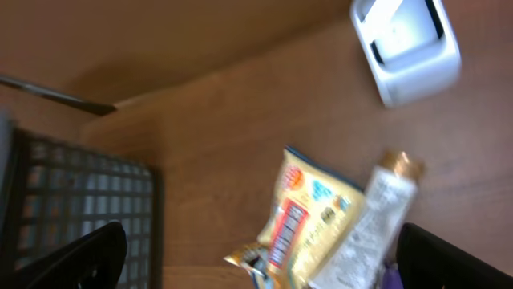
the white Pantene tube at (348, 272) left-right relation to gripper = Right.
the white Pantene tube at (348, 272) z-depth = 0.320 m.
Cam view up-or-down from the tool axis for the white Pantene tube at (348, 272) = Down.
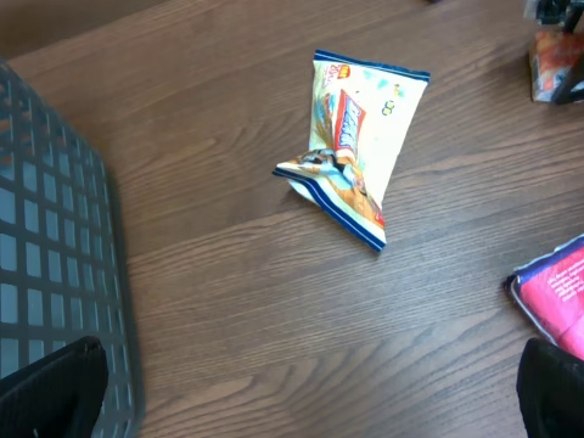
the grey basket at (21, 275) left-right relation to gripper = Left.
the grey basket z-depth = 0.275 m.
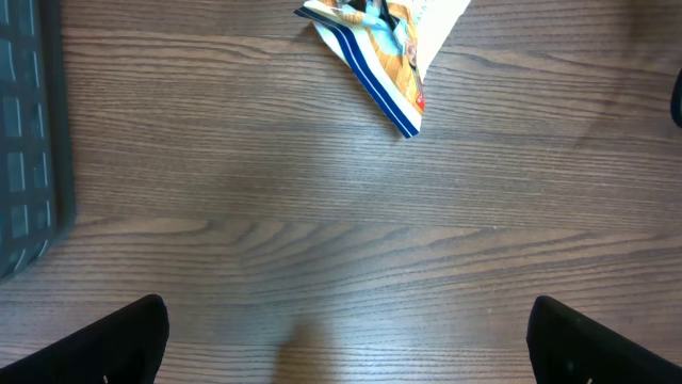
the snack bag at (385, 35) left-right relation to gripper = Right.
the snack bag z-depth = 0.239 m.
